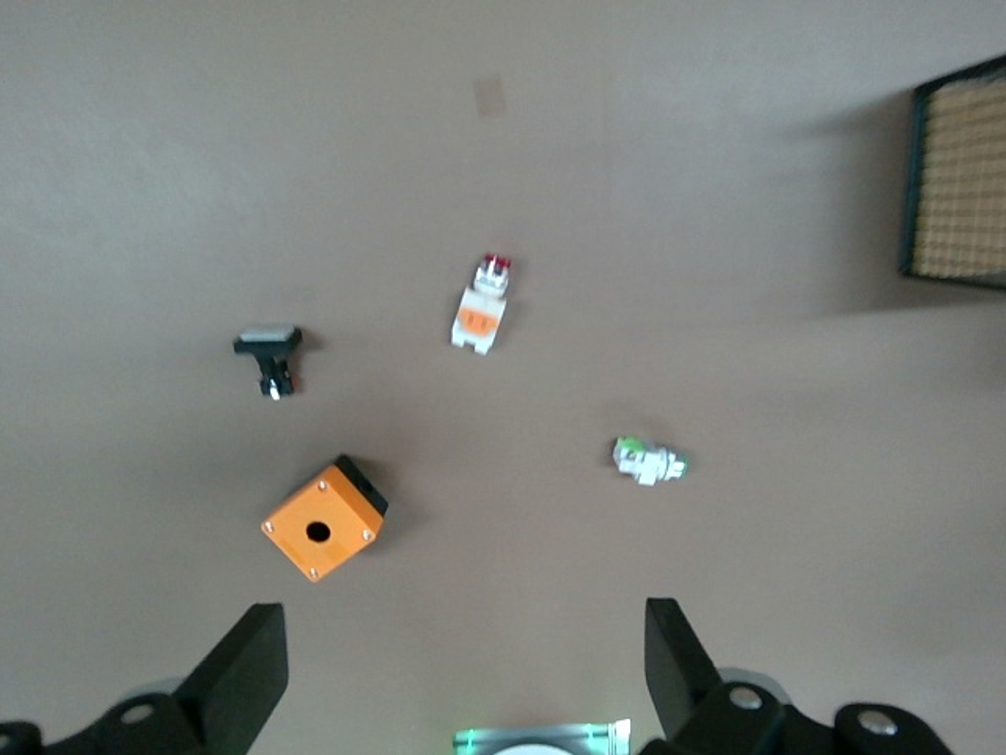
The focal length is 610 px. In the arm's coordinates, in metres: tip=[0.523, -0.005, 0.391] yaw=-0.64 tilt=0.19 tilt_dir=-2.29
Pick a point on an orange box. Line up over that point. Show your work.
Orange box: at (330, 519)
Spot straight below the gripper: (502, 329)
Gap right in the picture ≈ -0.152 m
Gap up in the picture ≈ -0.154 m
Picture right, in the arm's axes = (cos(yaw), sin(yaw)) = (cos(-0.64), sin(-0.64)) = (0.802, -0.597)
Picture up, in the arm's axes = (-sin(yaw), cos(yaw)) = (0.597, 0.802)
Move = gap right × picture right + gap up × picture up = -0.152 × (0.802, -0.597) + (-0.154) × (0.597, 0.802) = (-0.214, -0.033) m
New position = tip + move = (0.523, -0.005) + (-0.214, -0.033) = (0.309, -0.038) m
Length of the move = √((-0.214)² + (-0.033)²) = 0.217 m
Lined up already (within 0.02 m)? 0.217 ≥ 0.02, so no
